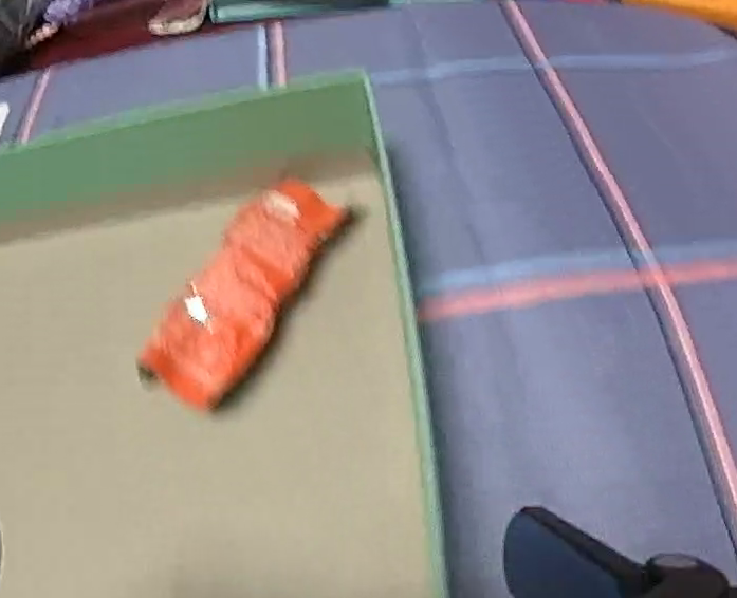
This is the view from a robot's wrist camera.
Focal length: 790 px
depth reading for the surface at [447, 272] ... 32 centimeters
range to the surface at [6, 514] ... 27 centimeters
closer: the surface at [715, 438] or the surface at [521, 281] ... The surface at [715, 438]
